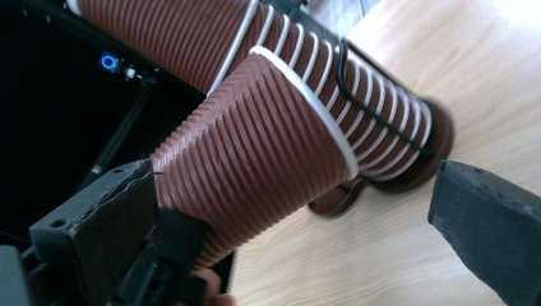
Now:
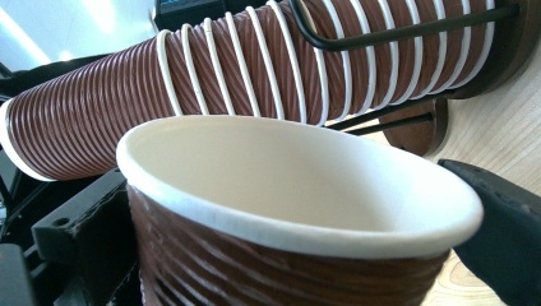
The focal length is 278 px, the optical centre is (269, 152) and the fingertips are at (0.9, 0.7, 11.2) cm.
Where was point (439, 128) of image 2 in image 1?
[346, 202]
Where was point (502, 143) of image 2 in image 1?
[379, 228]
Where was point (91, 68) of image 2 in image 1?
out of view
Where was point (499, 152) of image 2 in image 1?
[374, 233]
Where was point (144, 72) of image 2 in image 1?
[229, 14]
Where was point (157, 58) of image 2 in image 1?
[244, 13]
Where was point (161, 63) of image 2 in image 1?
[246, 18]
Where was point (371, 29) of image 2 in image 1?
[368, 104]
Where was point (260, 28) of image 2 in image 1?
[316, 52]
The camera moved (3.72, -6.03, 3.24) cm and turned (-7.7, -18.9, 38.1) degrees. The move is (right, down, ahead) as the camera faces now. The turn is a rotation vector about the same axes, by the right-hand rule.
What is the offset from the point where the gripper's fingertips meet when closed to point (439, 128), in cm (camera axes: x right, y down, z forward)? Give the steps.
Same point in image 1: (346, 202)
Lens distortion: small
Without the rotation = (346, 202) rotated by (7.7, 18.9, -38.1) degrees = (457, 71)
Parallax in y = 71 − 128 = -57 px
Pixels from centre = 71 − 152 = -81 px
Depth = (focal length × move down − pixels from centre × move ahead) / parallax = (278 × (-6.03) − (-81) × 3.24) / (-57) = (-1676.34 − (-262.44)) / (-57) = -1413.9 / (-57) = 24.8 cm
Right of the camera ≈ 15.3 cm
Down from the camera ≈ -2.2 cm
From the fingertips = (right, down, depth) − fingertips = (15.3, -2.2, 24.8) − (0.9, 0.7, 11.2) = (14.4, -2.9, 13.6) cm
Is that point where the fingertips would close? no
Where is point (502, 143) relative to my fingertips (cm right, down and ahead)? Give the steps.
Same point in image 1: (379, 228)
Lens distortion: small
Without the rotation = (379, 228) rotated by (7.7, 18.9, -38.1) degrees = (516, 68)
Parallax in y = 68 − 143 = -75 px
Pixels from centre = 68 − 152 = -84 px
Depth = (focal length × move down − pixels from centre × move ahead) / parallax = (278 × (-6.03) − (-84) × 3.24) / (-75) = (-1676.34 − (-272.16)) / (-75) = -1404.18 / (-75) = 18.7 cm
Right of the camera = (x − centre x) × depth / focal length = (502 − 269) × 18.7 / 278 = 15.7 cm
Down from the camera = (y − centre y) × depth / focal length = (143 − 152) × 18.7 / 278 = -0.6 cm
From the fingertips = (right, down, depth) − fingertips = (15.7, -0.6, 18.7) − (0.9, 0.7, 11.2) = (14.8, -1.3, 7.5) cm
Is that point where the fingertips would close? no
